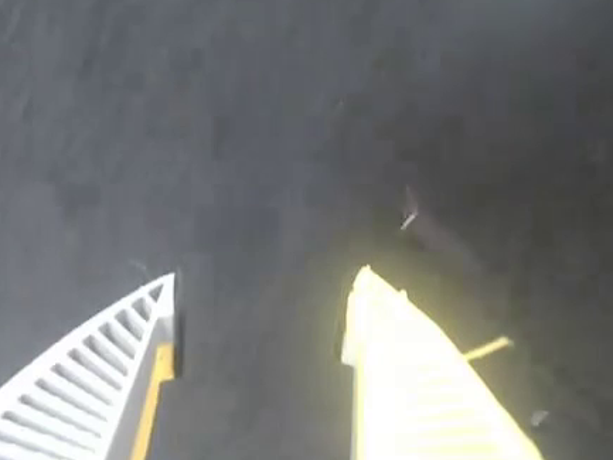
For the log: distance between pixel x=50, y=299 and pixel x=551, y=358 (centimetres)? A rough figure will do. 16 centimetres
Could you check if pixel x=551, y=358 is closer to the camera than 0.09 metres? no
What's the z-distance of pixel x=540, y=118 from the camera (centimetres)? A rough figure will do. 20 centimetres
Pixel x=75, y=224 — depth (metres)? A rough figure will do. 0.20 metres
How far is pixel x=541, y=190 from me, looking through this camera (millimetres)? 201 millimetres
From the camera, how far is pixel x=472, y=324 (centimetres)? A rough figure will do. 21 centimetres
